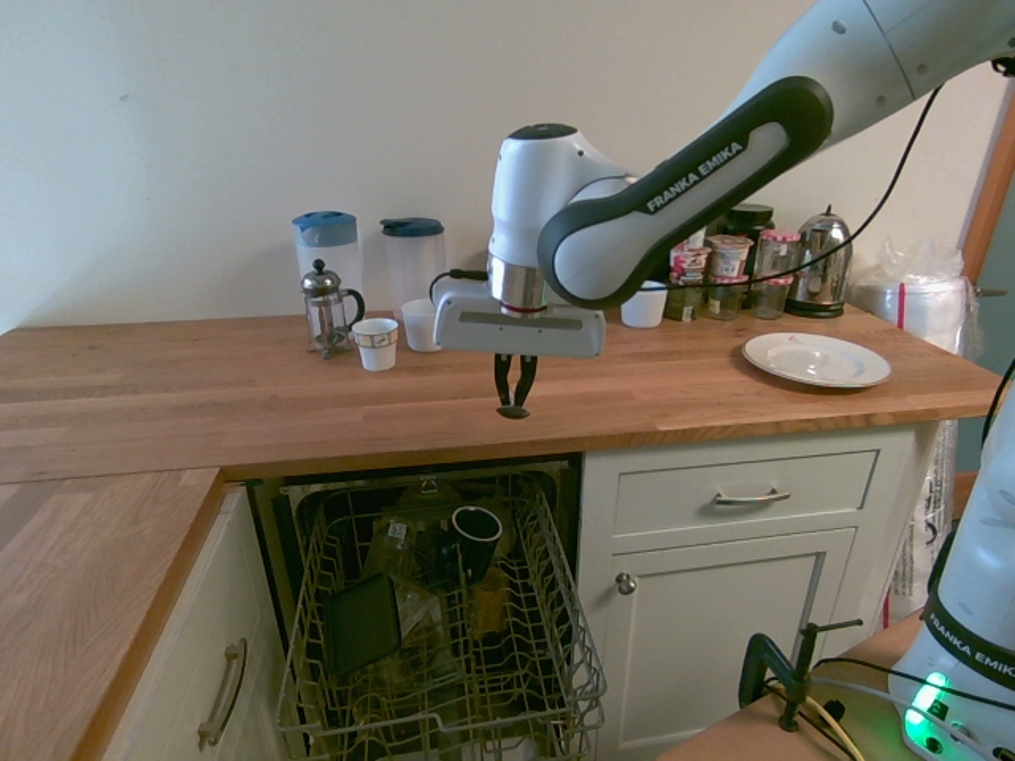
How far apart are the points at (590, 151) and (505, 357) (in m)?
0.262
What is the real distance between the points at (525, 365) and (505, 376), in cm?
3.0
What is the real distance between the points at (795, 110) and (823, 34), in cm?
6.3
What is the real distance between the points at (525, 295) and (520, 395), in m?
0.163
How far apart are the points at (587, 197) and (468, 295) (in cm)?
19.6
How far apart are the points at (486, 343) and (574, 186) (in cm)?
21.3
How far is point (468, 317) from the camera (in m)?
0.736
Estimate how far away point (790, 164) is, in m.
0.493
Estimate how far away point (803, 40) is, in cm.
48.2
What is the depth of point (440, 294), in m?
0.733
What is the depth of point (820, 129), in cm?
48.2
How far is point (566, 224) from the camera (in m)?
0.549
